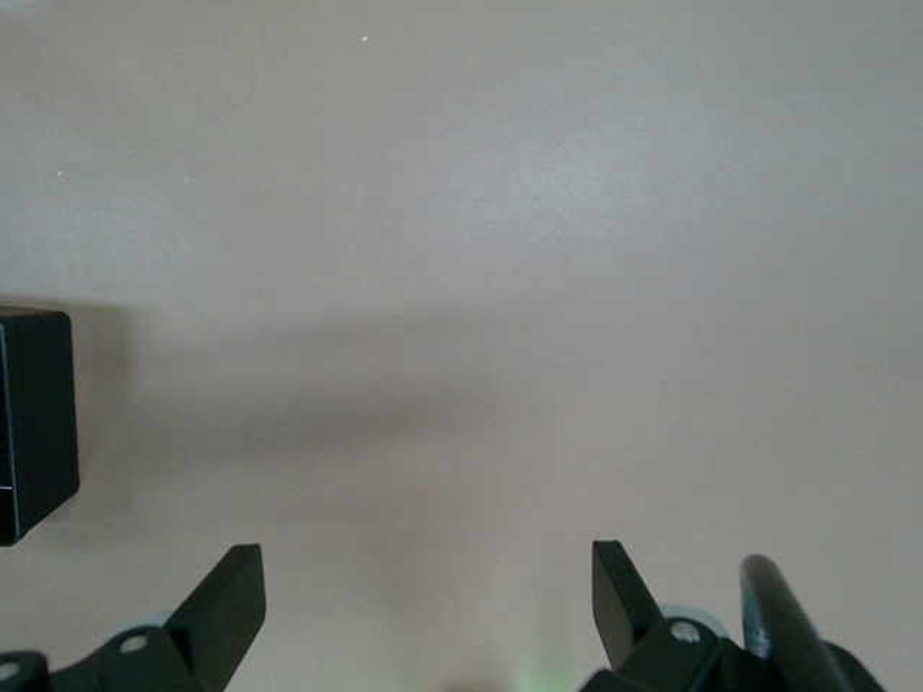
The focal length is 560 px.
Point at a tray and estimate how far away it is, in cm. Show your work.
Location: (31, 418)
Opposite edges: (40, 310), (40, 522)
Span in the image = 522 - 310 = 212 px
Physical span ≈ 23.0 cm
Distance from the camera = focal length * physical span / span in the image = 560 * 23.0 / 212 = 60.8 cm
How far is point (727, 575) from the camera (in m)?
0.659
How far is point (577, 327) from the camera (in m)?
0.610
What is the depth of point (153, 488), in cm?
66.3
